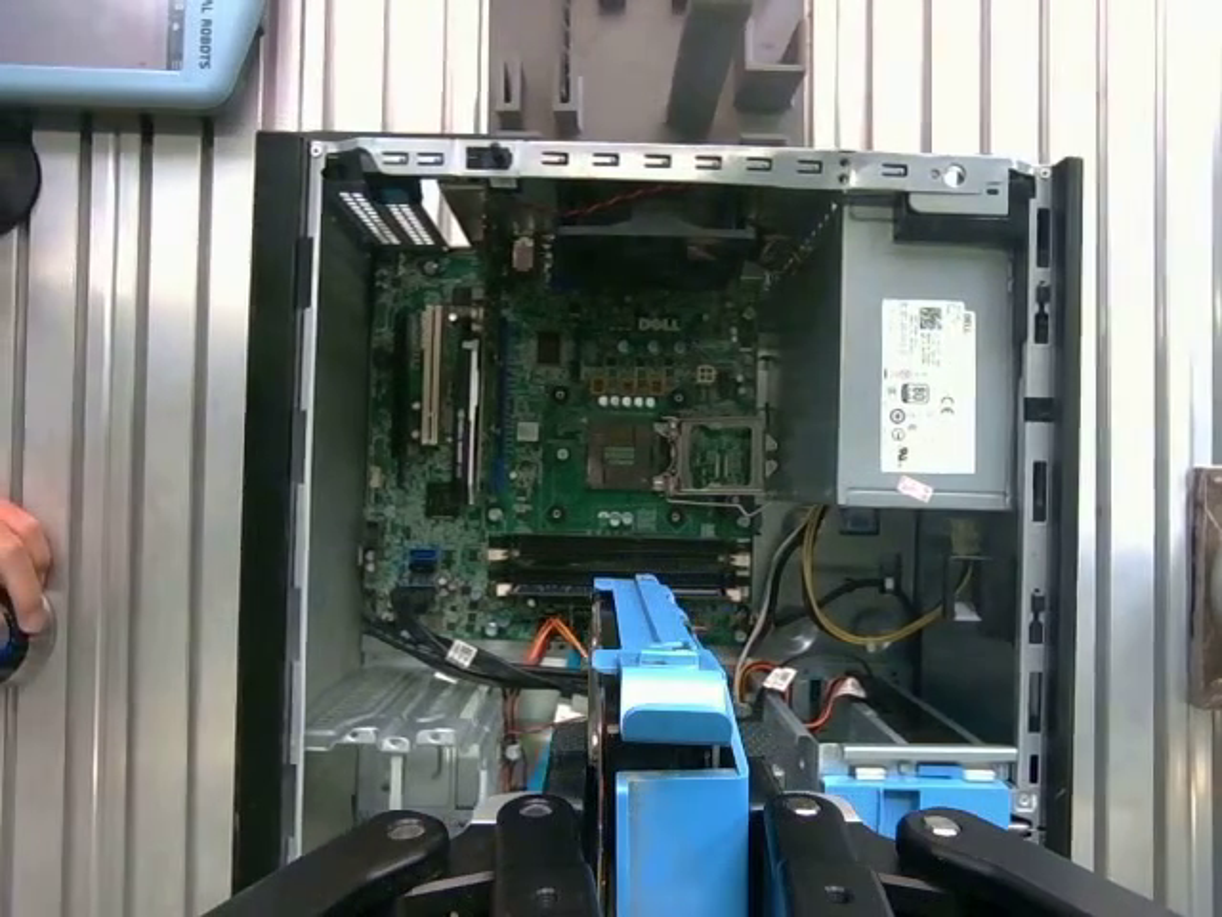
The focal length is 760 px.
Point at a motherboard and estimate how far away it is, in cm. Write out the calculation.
Position in the image: (566, 438)
Opposite edges: (371, 434), (768, 449)
Size in pixels = sqrt((768 - 371)^2 + (449 - 434)^2) = 397 px
Physical size ≈ 24.5 cm
Distance = focal length * physical size / size in pixels = 760 * 24.5 / 397 = 46.9 cm
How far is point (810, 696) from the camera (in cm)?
44.6
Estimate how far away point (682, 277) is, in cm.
41.3
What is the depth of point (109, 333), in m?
0.495
